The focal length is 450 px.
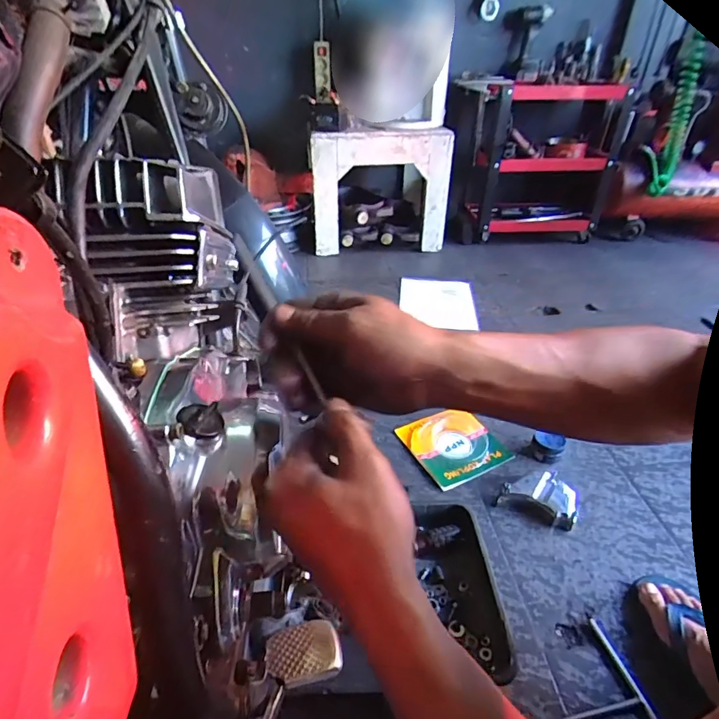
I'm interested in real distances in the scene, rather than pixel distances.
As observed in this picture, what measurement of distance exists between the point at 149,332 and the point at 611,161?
178.8cm

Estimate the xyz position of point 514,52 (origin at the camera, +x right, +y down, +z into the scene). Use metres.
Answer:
(0.565, -1.122, 1.654)

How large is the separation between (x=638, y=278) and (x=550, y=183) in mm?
454

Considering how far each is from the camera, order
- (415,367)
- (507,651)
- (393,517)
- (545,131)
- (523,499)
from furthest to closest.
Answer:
(545,131)
(523,499)
(507,651)
(415,367)
(393,517)

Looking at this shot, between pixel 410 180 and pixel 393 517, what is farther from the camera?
pixel 410 180

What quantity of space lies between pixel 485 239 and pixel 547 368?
1490 millimetres

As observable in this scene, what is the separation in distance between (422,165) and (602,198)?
731 mm

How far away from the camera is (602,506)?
0.815 meters

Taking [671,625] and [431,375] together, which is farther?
[671,625]

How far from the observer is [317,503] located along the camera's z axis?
244 mm

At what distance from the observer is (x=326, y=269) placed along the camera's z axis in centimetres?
158.5

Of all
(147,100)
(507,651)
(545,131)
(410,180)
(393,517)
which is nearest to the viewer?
(393,517)

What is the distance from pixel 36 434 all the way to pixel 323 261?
1.546 m

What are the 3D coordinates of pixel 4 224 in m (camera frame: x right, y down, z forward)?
(-0.109, -0.042, 0.140)

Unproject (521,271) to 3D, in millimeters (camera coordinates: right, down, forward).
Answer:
(552, -300, 1540)

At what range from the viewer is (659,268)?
1.585 metres

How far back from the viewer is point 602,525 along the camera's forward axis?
78.2 centimetres

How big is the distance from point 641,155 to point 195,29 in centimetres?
167.1

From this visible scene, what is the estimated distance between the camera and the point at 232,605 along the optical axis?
31.2 centimetres

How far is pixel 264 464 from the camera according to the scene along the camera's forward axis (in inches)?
12.76

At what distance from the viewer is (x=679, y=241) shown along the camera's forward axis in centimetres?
179.7

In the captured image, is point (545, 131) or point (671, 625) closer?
point (671, 625)

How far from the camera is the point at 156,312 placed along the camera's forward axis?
378mm
